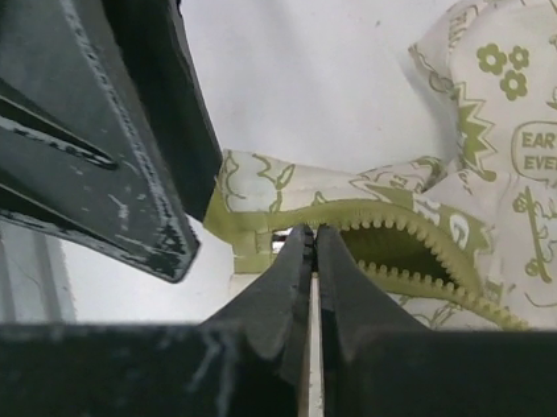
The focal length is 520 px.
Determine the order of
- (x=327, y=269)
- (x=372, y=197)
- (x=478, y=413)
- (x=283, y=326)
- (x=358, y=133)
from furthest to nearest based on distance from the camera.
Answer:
1. (x=358, y=133)
2. (x=372, y=197)
3. (x=327, y=269)
4. (x=283, y=326)
5. (x=478, y=413)

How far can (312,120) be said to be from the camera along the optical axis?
37.0 centimetres

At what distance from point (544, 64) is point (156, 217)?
0.767 ft

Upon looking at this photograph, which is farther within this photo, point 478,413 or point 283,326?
point 283,326

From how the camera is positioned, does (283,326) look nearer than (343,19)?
Yes

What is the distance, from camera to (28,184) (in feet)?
0.467

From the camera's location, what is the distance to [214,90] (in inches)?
15.32

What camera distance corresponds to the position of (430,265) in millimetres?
183

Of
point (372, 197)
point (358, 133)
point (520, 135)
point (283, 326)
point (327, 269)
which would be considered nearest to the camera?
point (283, 326)

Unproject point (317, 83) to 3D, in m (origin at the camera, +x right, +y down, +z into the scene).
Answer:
(0.029, -0.093, 0.377)

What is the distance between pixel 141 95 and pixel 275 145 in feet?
0.601

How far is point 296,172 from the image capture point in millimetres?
172

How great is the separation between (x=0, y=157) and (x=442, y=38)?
0.247 meters

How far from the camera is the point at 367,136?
359 millimetres

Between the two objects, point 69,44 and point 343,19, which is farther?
point 343,19

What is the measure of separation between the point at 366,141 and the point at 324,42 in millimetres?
89

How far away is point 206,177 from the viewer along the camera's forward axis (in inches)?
7.71

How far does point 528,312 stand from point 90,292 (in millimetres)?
273

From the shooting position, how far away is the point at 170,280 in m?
0.150

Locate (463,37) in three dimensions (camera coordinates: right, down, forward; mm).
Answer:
(105, -96, 277)

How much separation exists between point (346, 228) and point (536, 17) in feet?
0.625

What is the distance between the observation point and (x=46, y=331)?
0.119 ft

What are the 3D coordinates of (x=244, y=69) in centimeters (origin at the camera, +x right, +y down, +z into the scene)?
(-2.5, -10.7, 39.0)
